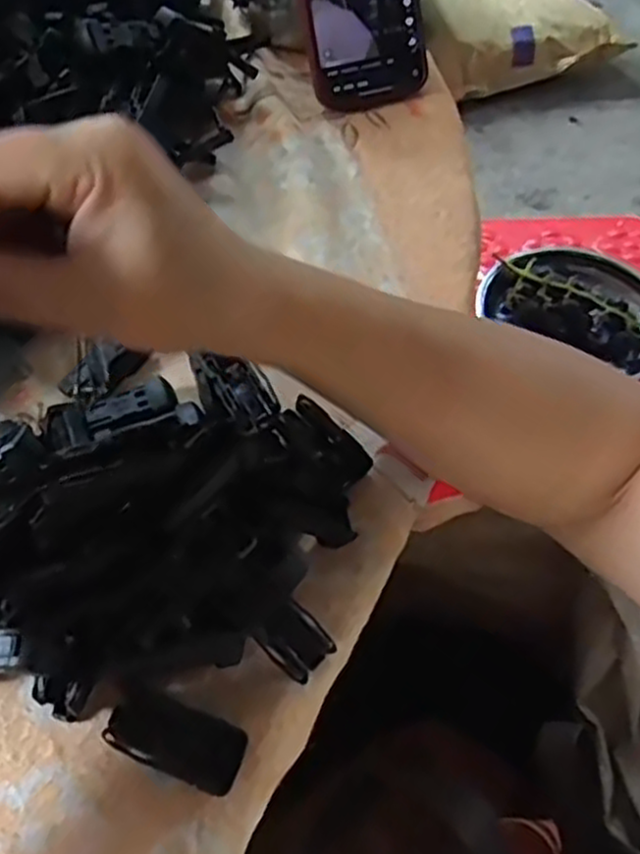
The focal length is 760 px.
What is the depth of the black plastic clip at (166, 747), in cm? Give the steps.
Endpoints: (113, 709), (239, 769)
True span ≈ 4.7 cm
Apparent span = sqrt((239 - 113)^2 + (769 - 709)^2) = 140 px
Depth = focal length * true span / apparent span = 760 * 4.7 / 140 = 25.5 cm
